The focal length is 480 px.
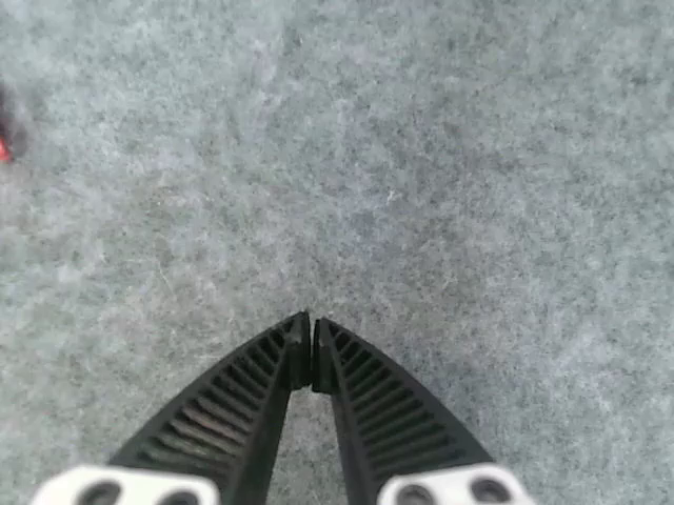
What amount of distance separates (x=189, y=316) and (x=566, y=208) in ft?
0.37

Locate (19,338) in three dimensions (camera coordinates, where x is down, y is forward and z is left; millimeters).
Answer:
(24, 125, 82)

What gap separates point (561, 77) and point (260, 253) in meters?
0.10

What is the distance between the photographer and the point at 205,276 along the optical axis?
0.13m

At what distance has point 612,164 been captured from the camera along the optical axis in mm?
145

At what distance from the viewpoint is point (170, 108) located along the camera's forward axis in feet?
0.44

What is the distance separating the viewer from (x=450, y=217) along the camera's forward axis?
0.14m

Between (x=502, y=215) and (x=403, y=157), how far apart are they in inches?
1.33

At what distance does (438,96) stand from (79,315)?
0.386ft

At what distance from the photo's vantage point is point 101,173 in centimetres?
13.0

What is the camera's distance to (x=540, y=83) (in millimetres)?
145

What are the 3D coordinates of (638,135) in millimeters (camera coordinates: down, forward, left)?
(-34, 147, -94)

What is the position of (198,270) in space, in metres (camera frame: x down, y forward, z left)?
(0.007, 0.131, 0.036)

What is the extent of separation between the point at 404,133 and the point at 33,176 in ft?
0.34

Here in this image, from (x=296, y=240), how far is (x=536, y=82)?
8.6 centimetres

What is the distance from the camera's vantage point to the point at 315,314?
0.13 meters

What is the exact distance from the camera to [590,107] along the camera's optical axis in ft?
0.48

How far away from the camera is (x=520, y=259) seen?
5.54 inches
